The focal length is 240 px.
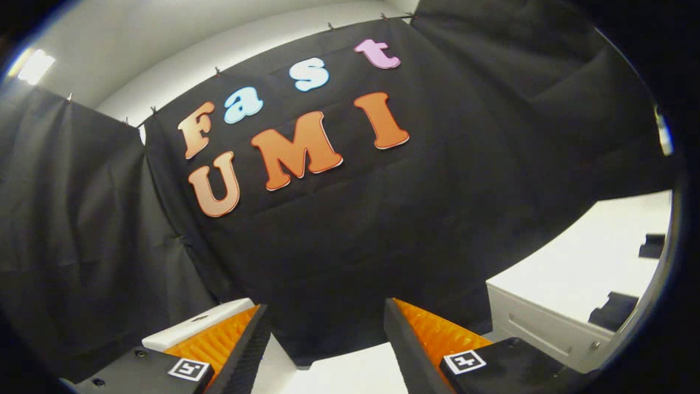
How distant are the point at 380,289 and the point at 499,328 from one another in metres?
0.640

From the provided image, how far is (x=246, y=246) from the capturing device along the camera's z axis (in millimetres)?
1094

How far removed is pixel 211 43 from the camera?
1342 mm

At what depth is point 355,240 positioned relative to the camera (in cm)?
104.6

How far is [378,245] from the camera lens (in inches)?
40.86

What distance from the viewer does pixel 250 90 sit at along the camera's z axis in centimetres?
114.8

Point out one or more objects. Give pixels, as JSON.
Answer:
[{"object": "white cabinet-like counter", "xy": [556, 303]}, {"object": "cistern", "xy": [200, 326]}]

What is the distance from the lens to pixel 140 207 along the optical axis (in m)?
1.027

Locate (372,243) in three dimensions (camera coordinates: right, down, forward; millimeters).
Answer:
(99, 232, 1040)

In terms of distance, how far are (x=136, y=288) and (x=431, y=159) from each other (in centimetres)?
163.4

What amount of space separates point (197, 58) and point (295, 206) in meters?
1.609

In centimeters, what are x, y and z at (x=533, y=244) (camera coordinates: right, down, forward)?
(95.5, 25.8, 97.0)

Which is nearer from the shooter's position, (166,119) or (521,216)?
(521,216)

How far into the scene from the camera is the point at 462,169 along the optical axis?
40.73 inches

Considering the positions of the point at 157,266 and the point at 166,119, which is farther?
the point at 166,119

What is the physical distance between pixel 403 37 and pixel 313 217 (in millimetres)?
1280

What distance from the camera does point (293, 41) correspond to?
3.851ft
